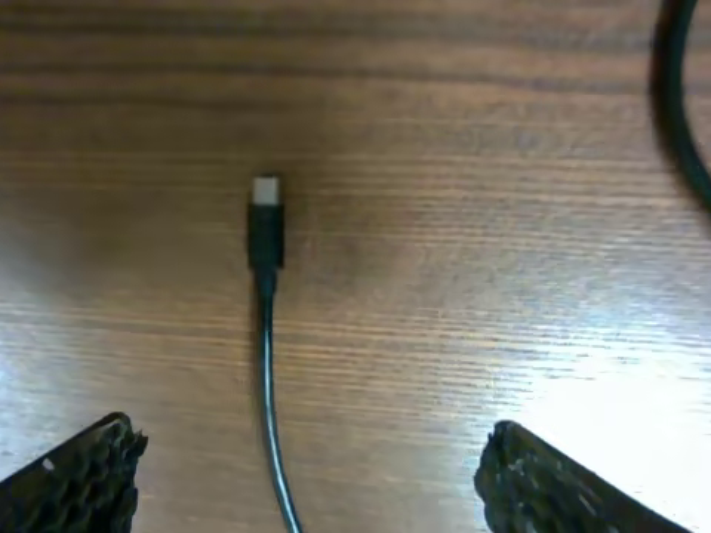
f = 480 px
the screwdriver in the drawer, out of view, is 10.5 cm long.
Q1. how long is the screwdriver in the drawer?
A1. 10.5 cm

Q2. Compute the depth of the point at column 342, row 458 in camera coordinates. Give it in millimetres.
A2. 156 mm

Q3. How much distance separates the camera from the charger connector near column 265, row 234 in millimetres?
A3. 137 mm

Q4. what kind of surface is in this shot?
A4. a shiny brown wood-grain surface

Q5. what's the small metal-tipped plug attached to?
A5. the end of a thin black cable

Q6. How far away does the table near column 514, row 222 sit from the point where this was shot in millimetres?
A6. 136 mm

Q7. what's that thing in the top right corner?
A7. it's part of a thick, dark cable or cord that curves along the edge.

